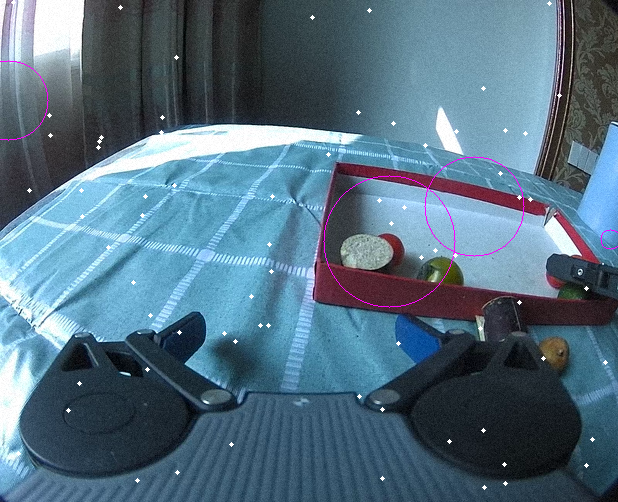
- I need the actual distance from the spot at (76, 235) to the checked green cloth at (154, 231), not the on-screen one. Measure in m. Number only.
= 0.093
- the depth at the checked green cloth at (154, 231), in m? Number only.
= 0.241
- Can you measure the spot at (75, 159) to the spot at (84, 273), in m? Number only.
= 0.611
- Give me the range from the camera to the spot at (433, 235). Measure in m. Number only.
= 0.258
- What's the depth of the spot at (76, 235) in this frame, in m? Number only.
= 0.226
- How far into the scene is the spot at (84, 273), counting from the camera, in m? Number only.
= 0.183
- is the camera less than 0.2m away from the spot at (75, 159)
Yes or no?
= no
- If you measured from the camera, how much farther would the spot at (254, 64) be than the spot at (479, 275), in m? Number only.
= 0.858
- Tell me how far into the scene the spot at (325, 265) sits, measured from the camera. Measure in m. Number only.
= 0.166
